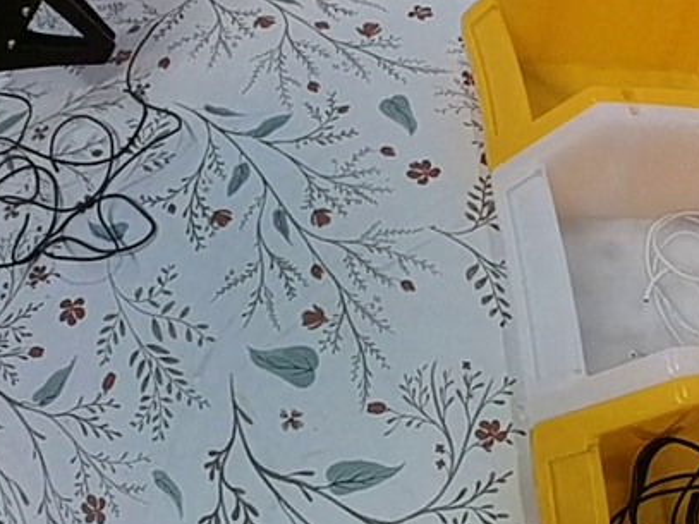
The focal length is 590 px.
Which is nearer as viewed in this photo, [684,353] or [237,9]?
[684,353]

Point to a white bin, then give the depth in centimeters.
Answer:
(543,256), 23.4 centimeters

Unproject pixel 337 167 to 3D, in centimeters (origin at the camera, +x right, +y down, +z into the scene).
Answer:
(-0.7, -5.1, 31.6)

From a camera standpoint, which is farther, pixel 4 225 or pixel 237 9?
pixel 237 9

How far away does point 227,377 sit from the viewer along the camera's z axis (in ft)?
0.86

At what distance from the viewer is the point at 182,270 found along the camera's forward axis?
291mm

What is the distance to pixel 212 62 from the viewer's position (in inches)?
14.47

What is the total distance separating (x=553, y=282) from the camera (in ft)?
0.74

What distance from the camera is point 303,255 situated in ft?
0.95

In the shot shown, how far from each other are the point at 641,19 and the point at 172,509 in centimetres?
37.0

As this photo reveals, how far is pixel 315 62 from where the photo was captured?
1.179ft

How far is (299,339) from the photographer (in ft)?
0.88

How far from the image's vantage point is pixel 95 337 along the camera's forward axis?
27.6 centimetres

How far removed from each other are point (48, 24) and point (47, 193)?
15.3 centimetres

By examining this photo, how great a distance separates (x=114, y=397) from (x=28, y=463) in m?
0.06

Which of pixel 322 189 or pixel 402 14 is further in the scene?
pixel 402 14

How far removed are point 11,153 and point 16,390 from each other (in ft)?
0.56

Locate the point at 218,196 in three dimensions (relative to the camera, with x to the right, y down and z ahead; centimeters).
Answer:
(-7.1, -3.6, 31.2)
